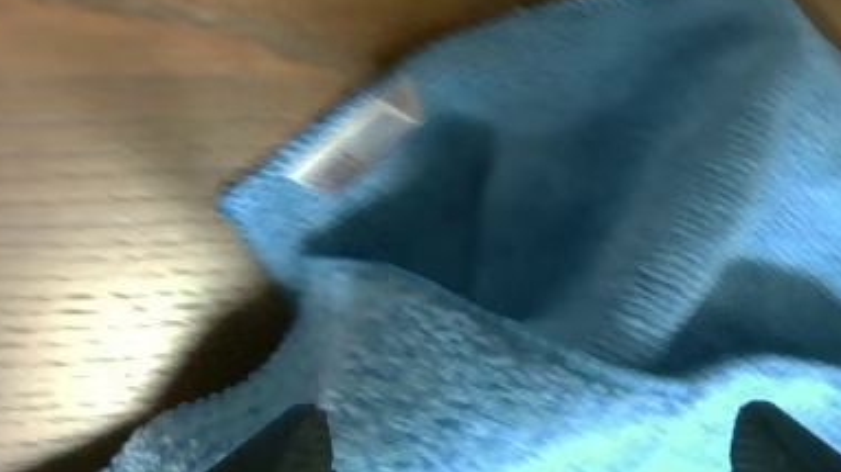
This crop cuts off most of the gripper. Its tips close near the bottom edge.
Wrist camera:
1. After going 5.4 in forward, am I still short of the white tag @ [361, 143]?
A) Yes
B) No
B
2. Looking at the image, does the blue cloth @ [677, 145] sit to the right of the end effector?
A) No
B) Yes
B
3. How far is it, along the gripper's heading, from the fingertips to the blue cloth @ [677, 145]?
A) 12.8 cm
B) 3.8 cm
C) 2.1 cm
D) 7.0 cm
D
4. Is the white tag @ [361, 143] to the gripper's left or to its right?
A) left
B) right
A
